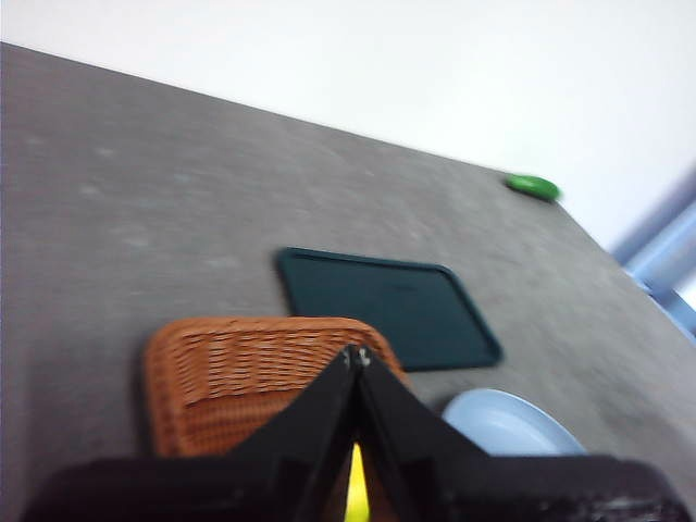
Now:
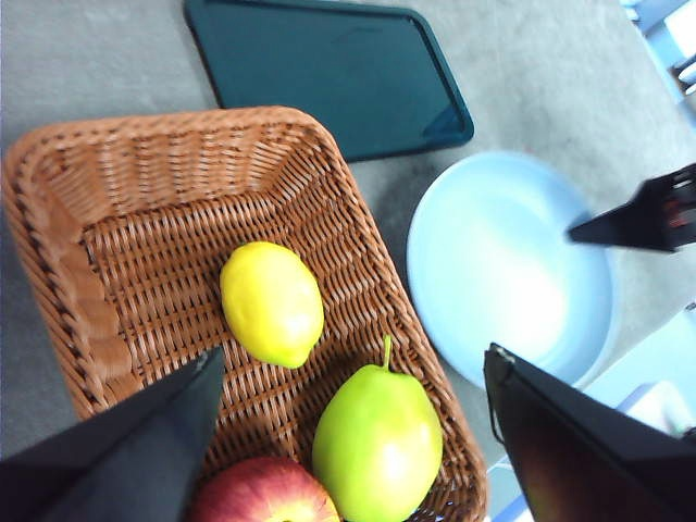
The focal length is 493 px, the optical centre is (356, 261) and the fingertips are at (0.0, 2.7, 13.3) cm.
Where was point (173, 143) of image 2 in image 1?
[265, 338]
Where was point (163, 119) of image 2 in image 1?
[262, 320]
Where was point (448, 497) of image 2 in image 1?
out of view
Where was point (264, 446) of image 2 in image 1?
out of view
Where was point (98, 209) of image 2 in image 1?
[198, 390]
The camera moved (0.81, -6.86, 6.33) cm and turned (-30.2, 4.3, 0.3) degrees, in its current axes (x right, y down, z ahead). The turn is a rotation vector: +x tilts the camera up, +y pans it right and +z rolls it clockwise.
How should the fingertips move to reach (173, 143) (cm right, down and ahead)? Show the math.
Same point in image 1: (265, 338)
Lens distortion: small
With the camera's turn undone = (265, 338) rotated by (30.2, -4.3, -0.3) degrees = (218, 68)
Parallax in y = 68 - 143 = -75 px
Pixels from centre = 68 - 261 = -193 px
Depth = (focal length · move down - pixels from centre · move ahead) / parallax = (493 · (-6.86) - (-193) · 6.33) / (-75) = (-3381.98 - (-1221.69)) / (-75) = -2160.29 / (-75) = 28.8 cm
Right of the camera = (x - centre x) · depth / focal length = (173 - 356) · 28.8 / 493 = -10.7 cm
Down from the camera = (y - centre y) · depth / focal length = (143 - 261) · 28.8 / 493 = -6.9 cm
Offset = (right, down, depth) - fingertips = (-10.7, -6.9, 28.8) - (0.0, 2.7, 13.3) = (-10.7, -9.6, 15.5) cm
If I closed now, would that point be between the fingertips? no
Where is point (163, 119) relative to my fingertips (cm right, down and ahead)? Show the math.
Same point in image 1: (262, 320)
Lens distortion: small
With the camera's turn undone = (262, 320) rotated by (30.2, -4.3, -0.3) degrees = (212, 47)
Parallax in y = 47 - 119 = -72 px
Pixels from centre = 47 - 261 = -214 px
Depth = (focal length · move down - pixels from centre · move ahead) / parallax = (493 · (-6.86) - (-214) · 6.33) / (-72) = (-3381.98 - (-1354.62)) / (-72) = -2027.36 / (-72) = 28.2 cm
Right of the camera = (x - centre x) · depth / focal length = (163 - 356) · 28.2 / 493 = -11.0 cm
Down from the camera = (y - centre y) · depth / focal length = (119 - 261) · 28.2 / 493 = -8.1 cm
Offset = (right, down, depth) - fingertips = (-11.0, -8.1, 28.2) - (0.0, 2.7, 13.3) = (-11.0, -10.8, 14.9) cm
If I closed now, would that point be between the fingertips? no
